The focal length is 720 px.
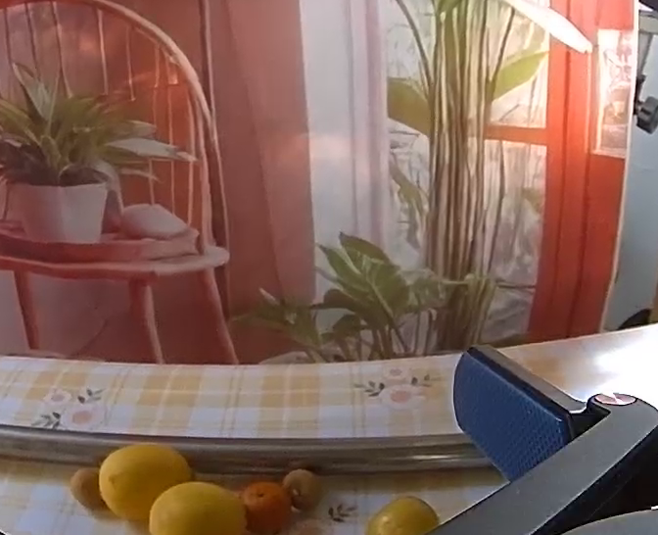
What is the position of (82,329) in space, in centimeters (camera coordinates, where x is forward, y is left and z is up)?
(99.4, 34.4, -9.2)

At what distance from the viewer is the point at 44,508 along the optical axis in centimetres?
49.2

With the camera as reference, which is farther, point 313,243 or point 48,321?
point 48,321

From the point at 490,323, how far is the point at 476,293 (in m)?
0.05

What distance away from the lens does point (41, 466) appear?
1.734 feet

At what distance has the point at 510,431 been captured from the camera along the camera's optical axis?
0.378 ft

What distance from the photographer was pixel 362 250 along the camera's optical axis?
91.4cm

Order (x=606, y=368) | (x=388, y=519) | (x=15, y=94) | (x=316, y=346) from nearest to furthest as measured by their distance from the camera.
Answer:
(x=388, y=519) < (x=606, y=368) < (x=15, y=94) < (x=316, y=346)

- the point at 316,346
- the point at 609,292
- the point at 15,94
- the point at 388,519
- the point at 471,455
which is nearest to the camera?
the point at 388,519

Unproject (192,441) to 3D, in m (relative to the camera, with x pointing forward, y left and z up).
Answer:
(0.525, 0.097, -0.129)

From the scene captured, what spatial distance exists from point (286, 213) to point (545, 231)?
32.1cm

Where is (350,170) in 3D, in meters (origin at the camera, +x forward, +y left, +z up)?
(0.864, -0.025, 0.113)

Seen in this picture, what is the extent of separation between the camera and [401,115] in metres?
0.82

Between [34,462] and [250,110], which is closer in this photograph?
[34,462]

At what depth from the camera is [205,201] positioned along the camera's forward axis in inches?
35.32

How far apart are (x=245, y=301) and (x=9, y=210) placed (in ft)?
1.12

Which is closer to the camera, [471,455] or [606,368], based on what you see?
[471,455]

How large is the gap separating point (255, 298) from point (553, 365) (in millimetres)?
447

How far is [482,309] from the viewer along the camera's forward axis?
0.93 meters

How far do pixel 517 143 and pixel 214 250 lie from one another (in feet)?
1.31

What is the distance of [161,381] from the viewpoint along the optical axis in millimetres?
641

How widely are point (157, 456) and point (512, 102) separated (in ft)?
1.82

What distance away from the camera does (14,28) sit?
79.0cm
